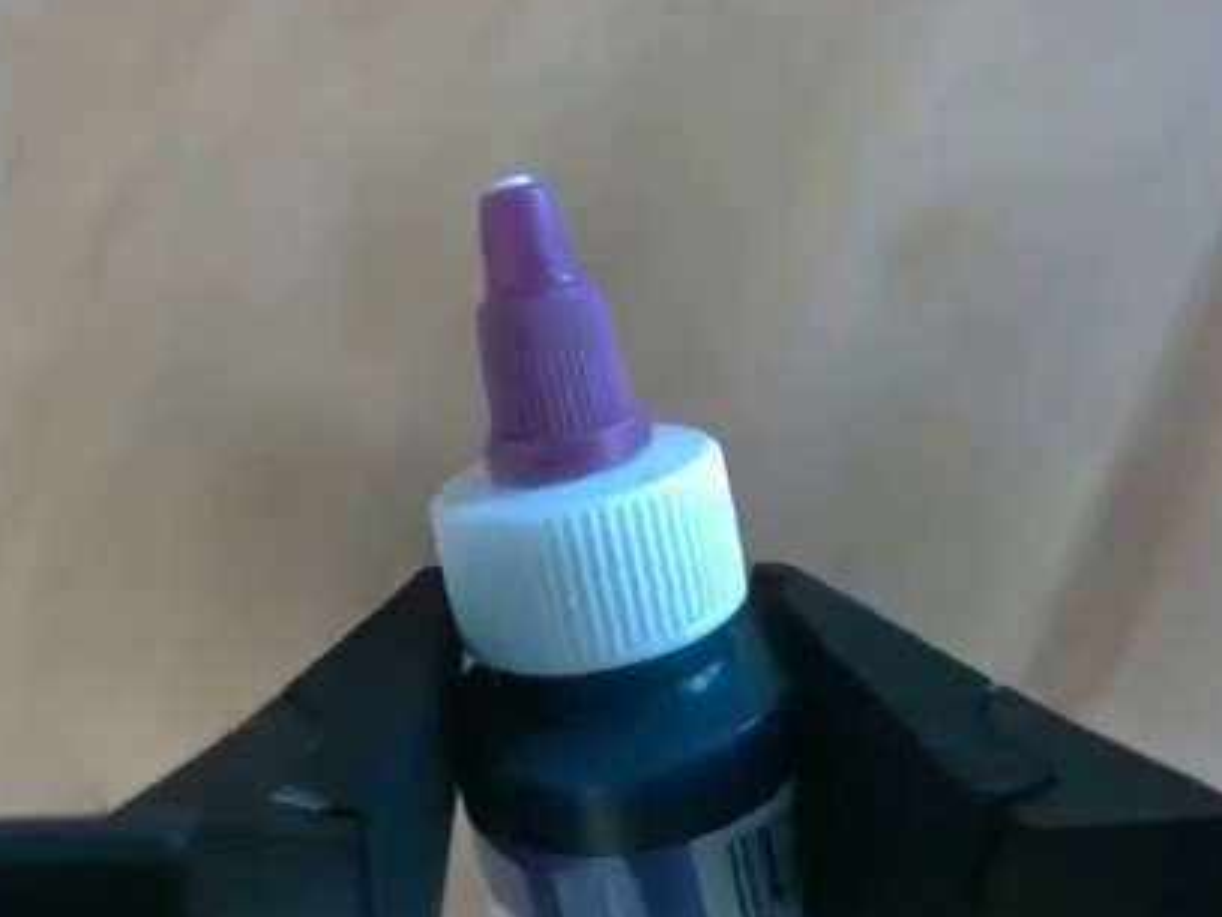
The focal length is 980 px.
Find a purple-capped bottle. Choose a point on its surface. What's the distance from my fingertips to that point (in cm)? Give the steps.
Where the fingertips would meet: at (630, 626), depth ~ 10.9 cm
Purple-capped bottle: at (585, 552), depth ~ 8.0 cm
Ahead = object depth - fingertip depth = 8.0 - 10.9 = -2.9 cm
Right of the fingertips ~ -0.6 cm
Down from the fingertips ~ -1.1 cm
Total distance = sqrt(ahead**2 + right**2 + down**2) = sqrt((-2.9)**2 + (-0.6)**2 + (-1.1)**2) = 3.2 cm
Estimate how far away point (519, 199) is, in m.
0.085
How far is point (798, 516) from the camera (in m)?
0.119
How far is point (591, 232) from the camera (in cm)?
11.2
